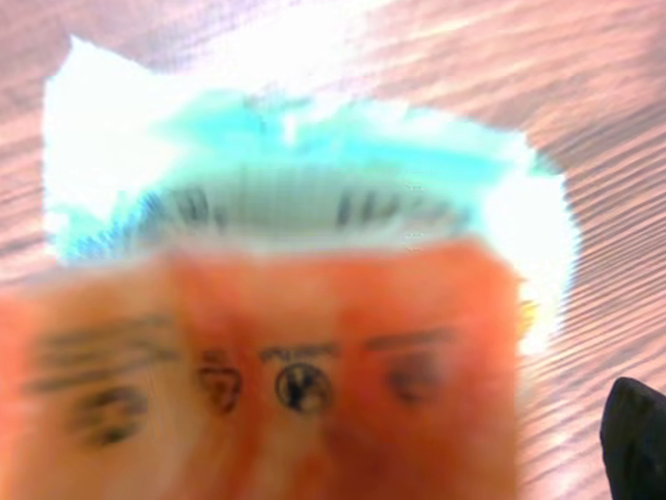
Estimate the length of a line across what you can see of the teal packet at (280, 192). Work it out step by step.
Physical size ~ 19.6 cm
Edges: (47, 147), (576, 251)
Size in the image = sqrt((576 - 47)**2 + (251 - 147)**2) = 539 px
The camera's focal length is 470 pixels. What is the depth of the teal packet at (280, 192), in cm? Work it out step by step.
Depth = focal length * physical size / size in the image = 470 * 19.6 / 539 = 17.1 cm
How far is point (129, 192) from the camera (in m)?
0.160
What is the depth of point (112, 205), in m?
0.159
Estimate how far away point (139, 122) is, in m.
0.158
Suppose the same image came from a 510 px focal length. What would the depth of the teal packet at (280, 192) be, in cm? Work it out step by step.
Depth = focal length * physical size / size in the image = 510 * 19.6 / 539 = 18.5 cm
